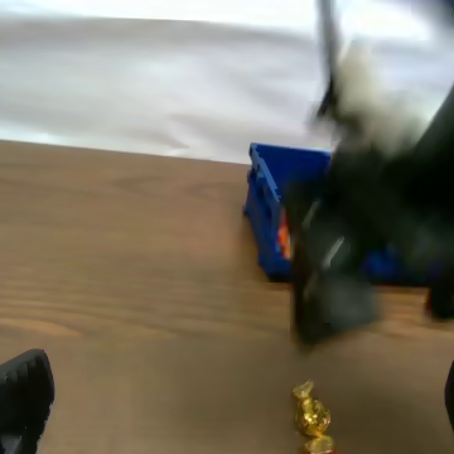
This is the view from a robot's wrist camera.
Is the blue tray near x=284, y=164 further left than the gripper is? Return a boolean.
False
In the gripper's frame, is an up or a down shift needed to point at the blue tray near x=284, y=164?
Down
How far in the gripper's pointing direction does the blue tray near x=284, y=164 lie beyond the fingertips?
0.401 metres
